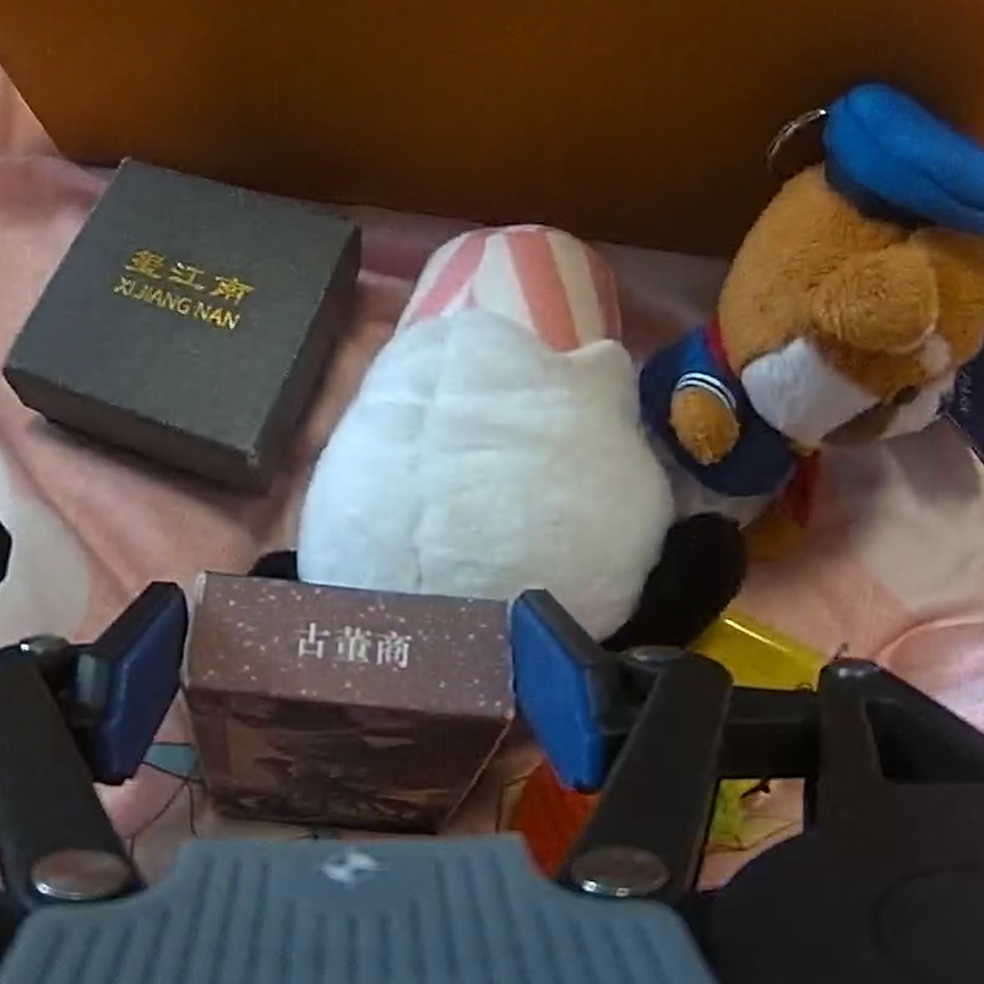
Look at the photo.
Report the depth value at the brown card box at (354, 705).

0.133 metres from the camera.

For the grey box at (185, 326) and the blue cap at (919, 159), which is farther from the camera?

The farther one is the grey box.

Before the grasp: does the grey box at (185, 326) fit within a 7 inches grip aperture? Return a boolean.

true

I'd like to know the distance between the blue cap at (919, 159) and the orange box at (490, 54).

approx 0.105 metres

